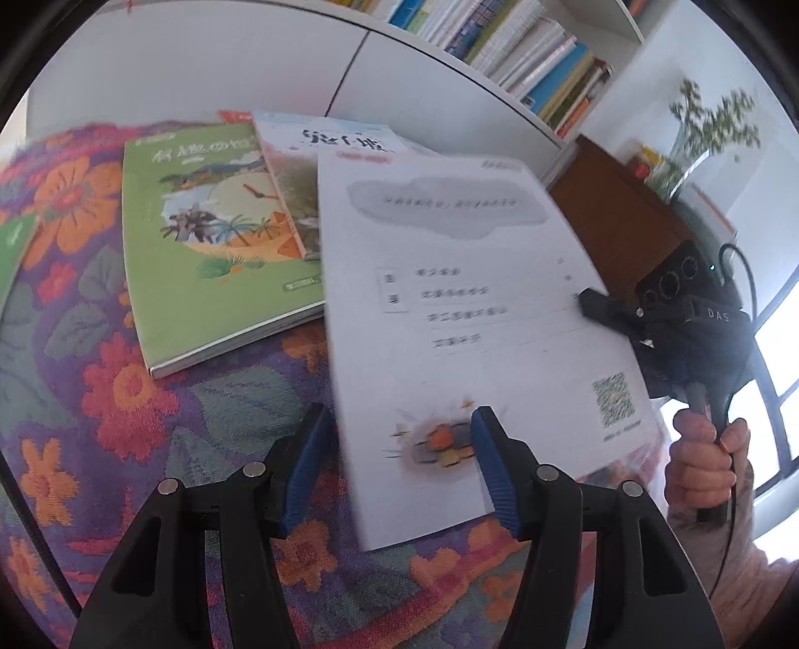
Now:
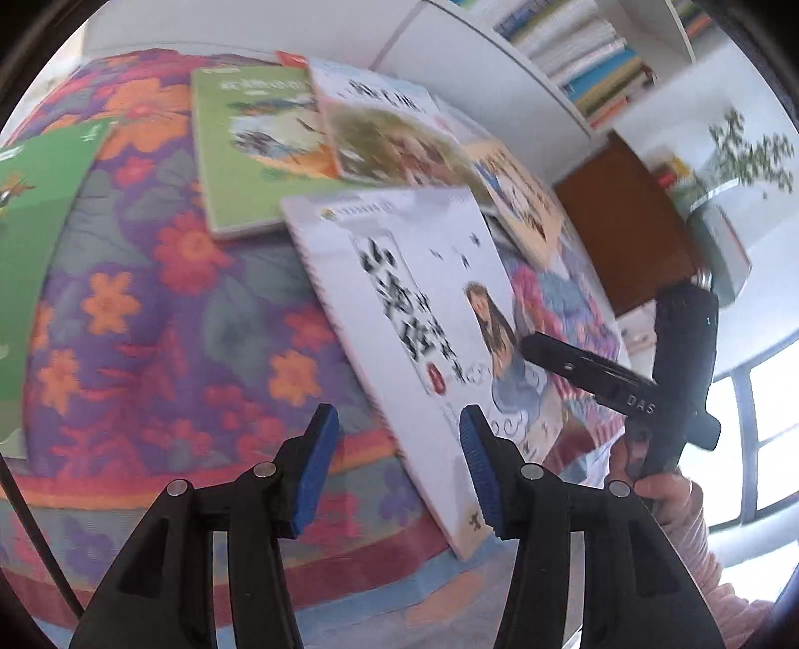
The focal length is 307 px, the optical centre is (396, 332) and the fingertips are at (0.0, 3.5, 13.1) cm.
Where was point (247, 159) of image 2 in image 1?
[183, 249]
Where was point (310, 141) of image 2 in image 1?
[261, 211]
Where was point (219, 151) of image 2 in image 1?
[150, 243]
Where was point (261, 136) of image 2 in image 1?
[199, 214]
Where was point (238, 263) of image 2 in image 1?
[189, 404]
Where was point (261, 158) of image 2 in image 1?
[200, 245]
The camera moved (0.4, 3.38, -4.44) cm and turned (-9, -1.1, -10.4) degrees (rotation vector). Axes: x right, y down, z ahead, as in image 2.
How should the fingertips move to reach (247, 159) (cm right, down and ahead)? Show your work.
In image 1: (183, 249)
Lens distortion: noticeable, but triangulation still works here
Corrected for the turn = (183, 249) rotated by (9, 1.1, 10.4) degrees = (201, 156)
Disparity in x = 201 - 247 = -46 px
Pixels from centre = 201 - 396 = -195 px
Depth = (focal length · move right - pixels from centre · move ahead) / disparity = (307 · 0.4 - (-195) · (-4.44)) / (-46) = (122.8 - 865.8) / (-46) = -743 / (-46) = 16.2 cm
Right of the camera ≈ -9.9 cm
Down from the camera ≈ -11.5 cm
From the fingertips = (right, down, depth) - fingertips = (-9.9, -11.5, 16.2) - (0.0, 3.5, 13.1) = (-9.9, -15.0, 3.1) cm
If I closed now, would that point be between the fingertips? no
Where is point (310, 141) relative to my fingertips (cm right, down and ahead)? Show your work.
In image 1: (261, 211)
Lens distortion: too large to triangulate
Depth ≈ 18.1 cm
Right of the camera ≈ -6.1 cm
Down from the camera ≈ -13.6 cm
From the fingertips = (right, down, depth) - fingertips = (-6.1, -13.6, 18.1) - (0.0, 3.5, 13.1) = (-6.1, -17.1, 5.0) cm
If I closed now, would that point be between the fingertips? no
